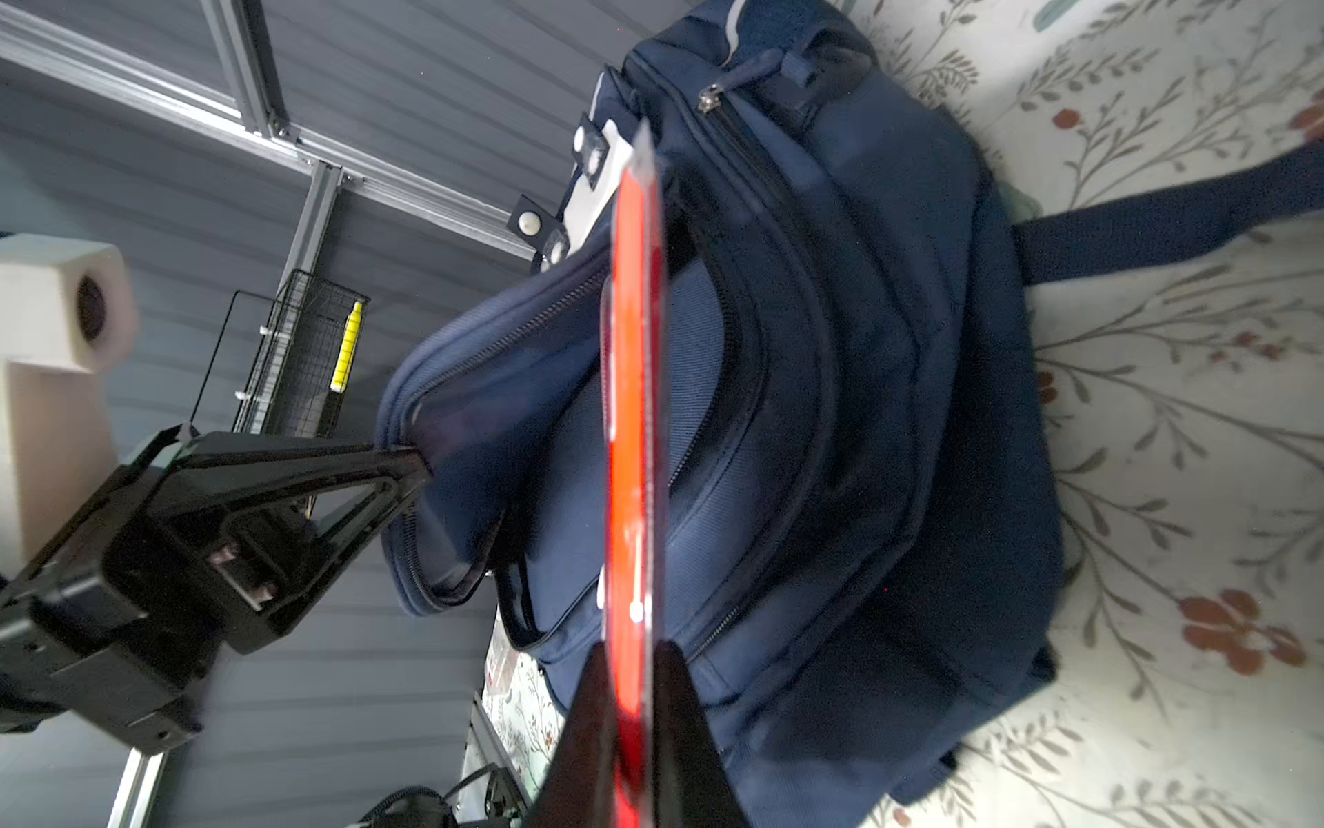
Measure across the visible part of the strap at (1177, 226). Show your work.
Real size: about 2.2 cm
Endpoints: (1167, 189), (1187, 258)
Size in pixels = sqrt((1187 - 1167)^2 + (258 - 189)^2) = 72 px
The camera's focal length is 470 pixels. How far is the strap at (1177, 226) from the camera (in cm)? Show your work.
Distance = focal length * real size / size in pixels = 470 * 2.2 / 72 = 14.4 cm
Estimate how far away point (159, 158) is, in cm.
64.9
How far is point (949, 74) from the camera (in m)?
0.217
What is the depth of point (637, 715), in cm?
7.2
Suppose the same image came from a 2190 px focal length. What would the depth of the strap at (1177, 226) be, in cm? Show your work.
Distance = focal length * real size / size in pixels = 2190 * 2.2 / 72 = 66.9 cm
